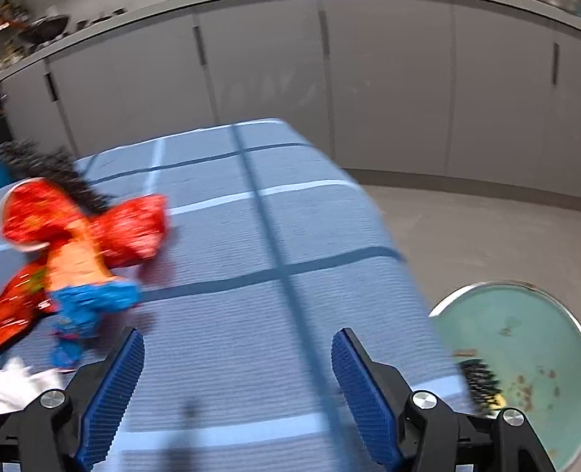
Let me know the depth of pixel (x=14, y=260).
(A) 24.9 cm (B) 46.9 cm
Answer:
A
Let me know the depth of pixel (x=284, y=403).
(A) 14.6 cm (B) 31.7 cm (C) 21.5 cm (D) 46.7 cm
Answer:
A
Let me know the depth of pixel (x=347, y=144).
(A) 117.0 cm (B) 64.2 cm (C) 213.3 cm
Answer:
A
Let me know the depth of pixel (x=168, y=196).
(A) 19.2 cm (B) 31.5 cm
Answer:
B
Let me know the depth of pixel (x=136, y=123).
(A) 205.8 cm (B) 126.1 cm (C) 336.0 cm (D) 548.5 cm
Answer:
B
